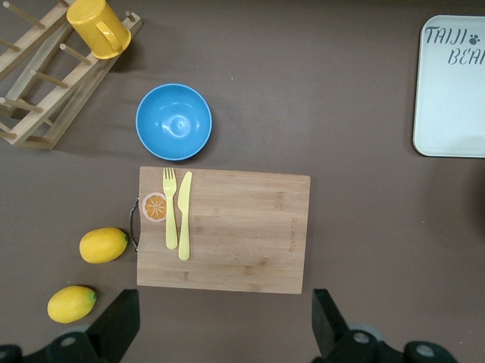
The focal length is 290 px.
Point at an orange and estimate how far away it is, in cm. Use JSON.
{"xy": [154, 206], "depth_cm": 56.4}
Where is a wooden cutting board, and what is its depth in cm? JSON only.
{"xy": [248, 218], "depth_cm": 57.2}
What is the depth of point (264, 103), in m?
0.57
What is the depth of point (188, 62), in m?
0.56
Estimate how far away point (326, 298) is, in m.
0.14
